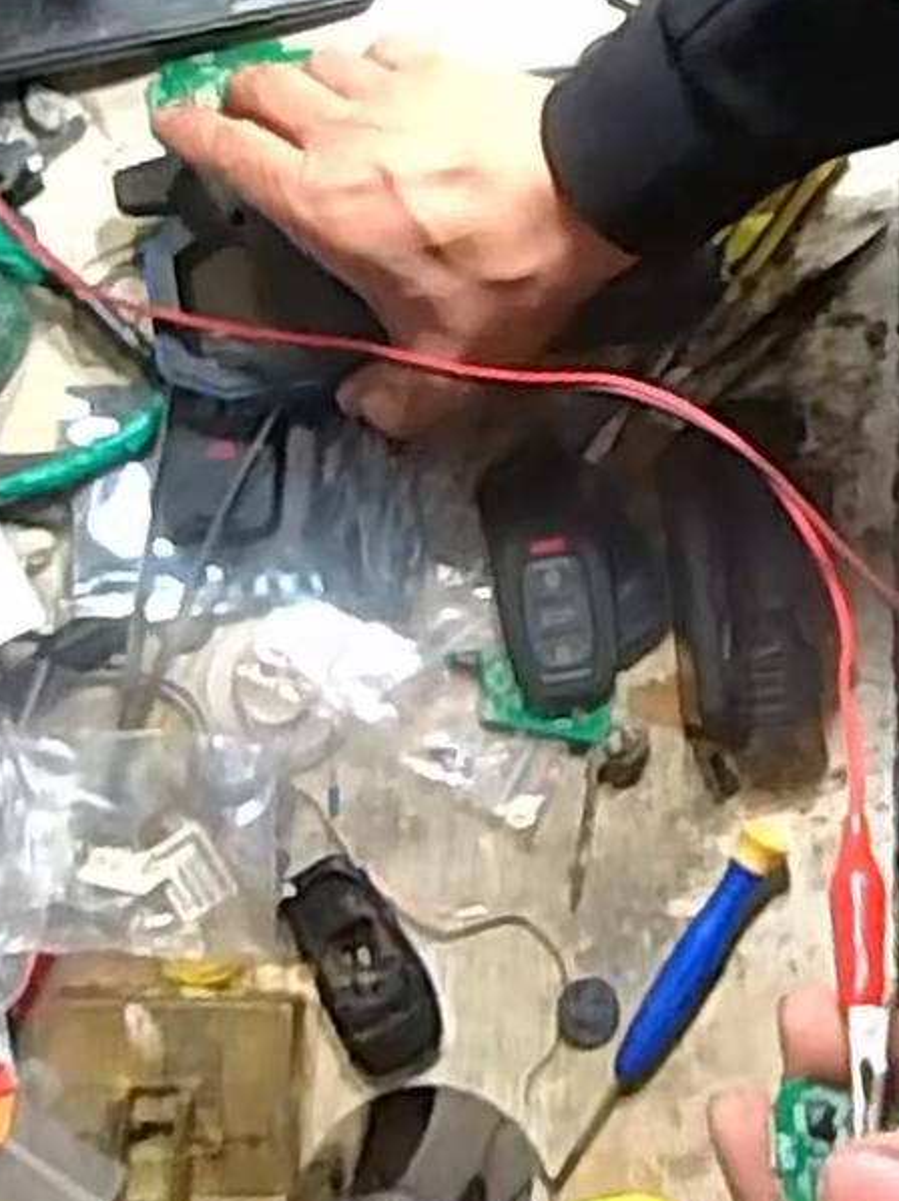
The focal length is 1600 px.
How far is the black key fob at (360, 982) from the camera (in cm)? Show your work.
Edges: (312, 863), (417, 1073)
True size ≈ 7.4 cm
Apparent size = sqrt((417 - 312)^2 + (1073 - 863)^2) = 235 px
Depth = focal length * true size / apparent size = 1600 * 7.4 / 235 = 50.4 cm
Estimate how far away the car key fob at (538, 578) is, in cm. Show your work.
Edges: (527, 444), (574, 713)
True size ≈ 8.9 cm
Apparent size = sqrt((574 - 527)^2 + (713 - 444)^2) = 273 px
Depth = focal length * true size / apparent size = 1600 * 8.9 / 273 = 52.2 cm
